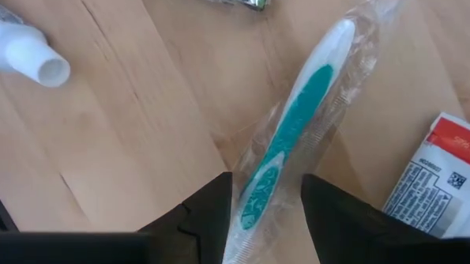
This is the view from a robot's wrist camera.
Which direction, left or right, would the toothpaste tube at (452, 176) travel in this view if relocated to the gripper's other side?
Left
If someone named the wrong side of the toothpaste tube at (452, 176) for the wrapped teal-and-white toothbrush at (295, 130) from the camera's view, which side would the error say: right or left?
Right
Starting a slow downward pan at the top of the picture, which would a viewer see before the other: the wrapped teal-and-white toothbrush at (295, 130) or the toothpaste tube at (452, 176)?
The wrapped teal-and-white toothbrush
